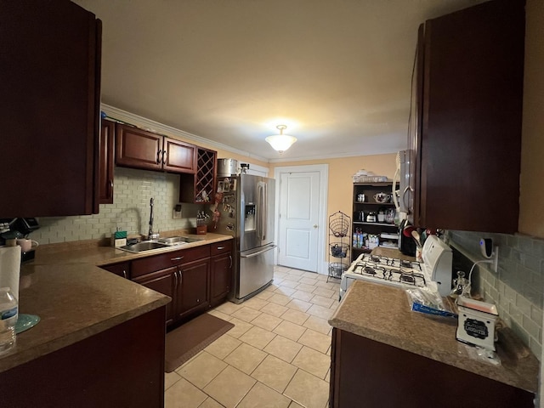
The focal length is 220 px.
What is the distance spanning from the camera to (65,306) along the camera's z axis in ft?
3.07

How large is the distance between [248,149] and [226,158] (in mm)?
615

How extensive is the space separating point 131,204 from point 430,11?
2.99 meters

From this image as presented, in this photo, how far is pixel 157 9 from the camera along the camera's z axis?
1.06 m

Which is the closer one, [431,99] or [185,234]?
[431,99]

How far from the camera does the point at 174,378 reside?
169cm

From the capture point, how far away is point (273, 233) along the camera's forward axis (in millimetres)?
3709

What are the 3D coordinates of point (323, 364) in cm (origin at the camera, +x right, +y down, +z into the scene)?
(44, 138, 187)

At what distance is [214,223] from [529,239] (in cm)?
304

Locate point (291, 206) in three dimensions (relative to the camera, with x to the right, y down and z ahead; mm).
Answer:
(420, 45, 4562)

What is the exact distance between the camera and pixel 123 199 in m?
2.49

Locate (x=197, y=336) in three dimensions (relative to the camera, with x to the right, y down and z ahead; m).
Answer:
(-0.76, 1.35, 2.22)

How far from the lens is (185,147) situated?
277 cm

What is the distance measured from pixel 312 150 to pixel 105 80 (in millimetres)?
3011

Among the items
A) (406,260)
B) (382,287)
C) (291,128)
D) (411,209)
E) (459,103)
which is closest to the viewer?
(459,103)

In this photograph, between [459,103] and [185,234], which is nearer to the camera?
[459,103]

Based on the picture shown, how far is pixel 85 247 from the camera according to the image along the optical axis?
7.13 feet

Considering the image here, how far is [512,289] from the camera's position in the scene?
0.90m

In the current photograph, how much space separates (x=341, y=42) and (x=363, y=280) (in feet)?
5.02

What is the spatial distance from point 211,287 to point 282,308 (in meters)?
0.96

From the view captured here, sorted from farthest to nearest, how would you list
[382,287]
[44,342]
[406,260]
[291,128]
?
[291,128]
[406,260]
[382,287]
[44,342]

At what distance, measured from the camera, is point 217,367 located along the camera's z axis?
71.4 inches

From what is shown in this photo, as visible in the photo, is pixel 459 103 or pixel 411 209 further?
pixel 411 209
